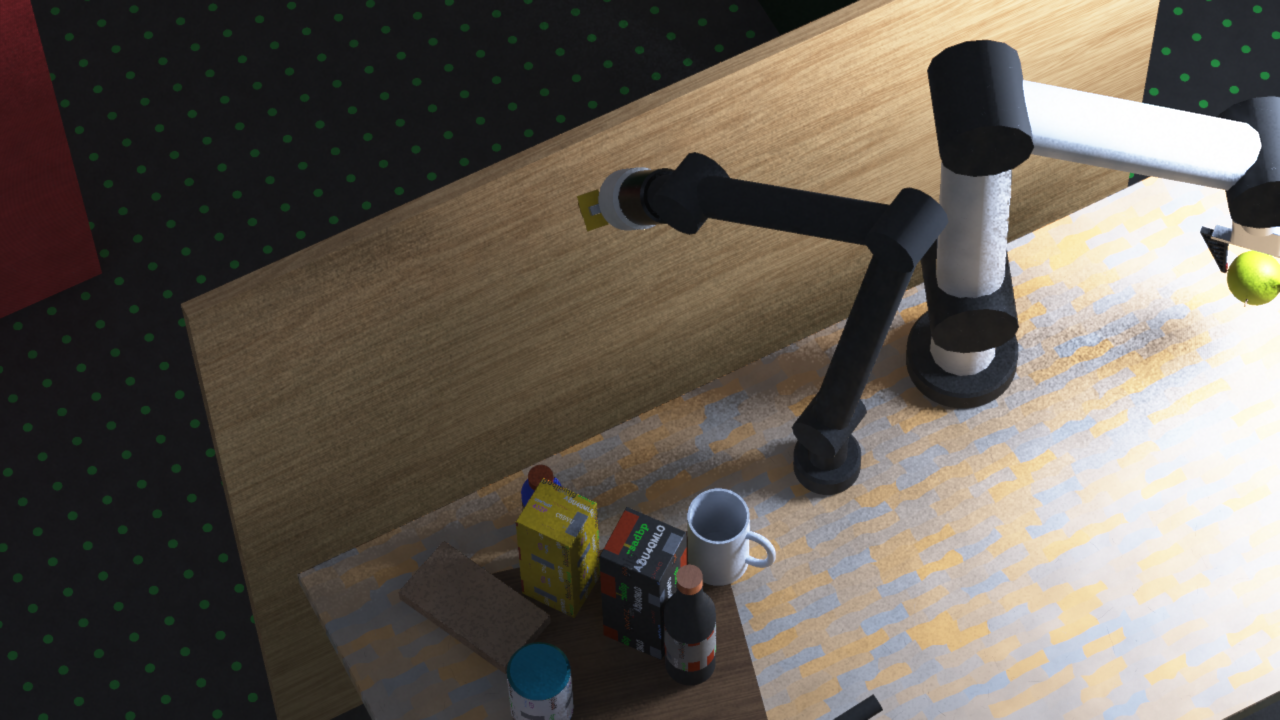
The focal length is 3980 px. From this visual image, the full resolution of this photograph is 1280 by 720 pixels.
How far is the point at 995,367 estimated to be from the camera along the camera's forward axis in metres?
4.869

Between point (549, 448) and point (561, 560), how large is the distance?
0.716 meters

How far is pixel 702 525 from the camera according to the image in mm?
4770

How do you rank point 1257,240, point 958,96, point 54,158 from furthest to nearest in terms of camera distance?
1. point 54,158
2. point 1257,240
3. point 958,96

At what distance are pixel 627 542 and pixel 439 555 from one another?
12.14 inches

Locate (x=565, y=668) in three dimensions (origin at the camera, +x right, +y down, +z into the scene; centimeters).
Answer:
(-8.6, 35.6, 459.6)

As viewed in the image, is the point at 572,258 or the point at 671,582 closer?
the point at 671,582

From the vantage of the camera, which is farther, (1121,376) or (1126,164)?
(1121,376)

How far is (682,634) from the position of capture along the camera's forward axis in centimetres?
458.4

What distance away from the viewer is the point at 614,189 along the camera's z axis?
4.542 meters

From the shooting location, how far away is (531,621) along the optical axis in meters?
4.724

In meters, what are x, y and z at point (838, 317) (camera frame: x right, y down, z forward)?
(0.271, -0.058, 5.436)

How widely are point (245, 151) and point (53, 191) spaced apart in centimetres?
43.3

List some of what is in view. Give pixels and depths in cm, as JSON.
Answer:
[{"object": "box", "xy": [640, 580], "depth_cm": 455.6}, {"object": "mug", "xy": [722, 537], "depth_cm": 479.4}]

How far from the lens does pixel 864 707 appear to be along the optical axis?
460.7 centimetres

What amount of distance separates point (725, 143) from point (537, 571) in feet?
1.971

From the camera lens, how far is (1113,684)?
4697 millimetres

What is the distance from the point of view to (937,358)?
4861 millimetres
